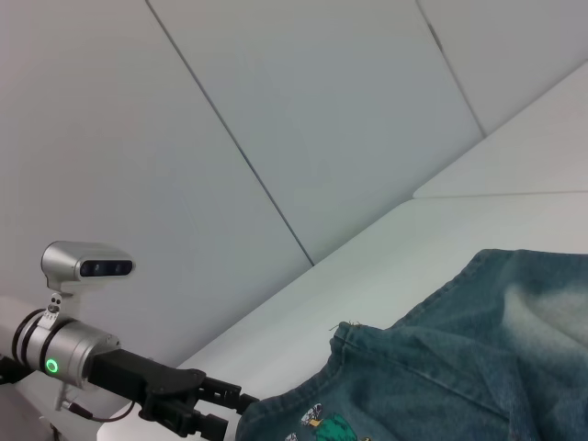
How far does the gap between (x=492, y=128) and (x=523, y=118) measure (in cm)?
5.2

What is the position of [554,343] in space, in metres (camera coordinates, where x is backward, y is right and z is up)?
(-0.381, 0.173, -0.082)

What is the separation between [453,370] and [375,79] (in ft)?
1.996

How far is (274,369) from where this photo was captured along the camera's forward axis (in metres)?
0.626

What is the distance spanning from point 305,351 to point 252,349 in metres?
0.115

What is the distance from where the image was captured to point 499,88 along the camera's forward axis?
3.267 ft

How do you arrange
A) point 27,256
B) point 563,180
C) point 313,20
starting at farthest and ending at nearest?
point 313,20 > point 27,256 > point 563,180

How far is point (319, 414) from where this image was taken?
0.477 m

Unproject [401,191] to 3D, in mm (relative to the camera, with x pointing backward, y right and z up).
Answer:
(-947, 174, 52)

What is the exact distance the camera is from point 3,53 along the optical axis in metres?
0.734

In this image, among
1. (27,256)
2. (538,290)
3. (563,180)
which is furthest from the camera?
(27,256)

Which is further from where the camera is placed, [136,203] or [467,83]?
[467,83]

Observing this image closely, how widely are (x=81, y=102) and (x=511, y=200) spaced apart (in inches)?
22.89

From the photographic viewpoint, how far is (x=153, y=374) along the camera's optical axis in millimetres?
490

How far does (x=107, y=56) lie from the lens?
2.552 feet

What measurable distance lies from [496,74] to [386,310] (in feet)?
1.921

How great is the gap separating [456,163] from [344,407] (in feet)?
1.970

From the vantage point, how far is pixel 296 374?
0.588m

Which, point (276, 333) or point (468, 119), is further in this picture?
point (468, 119)

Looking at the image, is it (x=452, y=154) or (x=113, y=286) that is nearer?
(x=113, y=286)

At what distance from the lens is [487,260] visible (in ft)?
1.825

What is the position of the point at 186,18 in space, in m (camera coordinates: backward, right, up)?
(-0.811, -0.163, 0.294)

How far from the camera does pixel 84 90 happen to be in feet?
2.529
